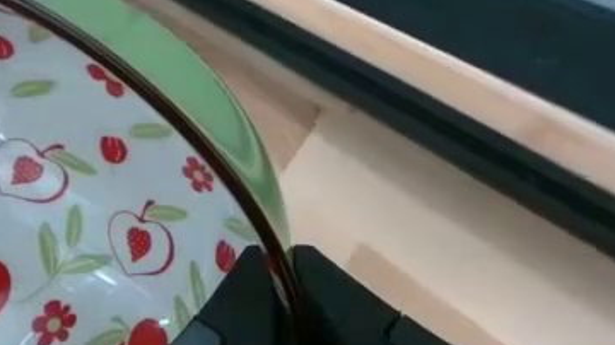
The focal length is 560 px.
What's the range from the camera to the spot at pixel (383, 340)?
7.0cm
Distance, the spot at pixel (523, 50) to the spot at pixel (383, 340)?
113.2cm
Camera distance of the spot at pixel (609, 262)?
23.9cm
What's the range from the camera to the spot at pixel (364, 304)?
8.0cm
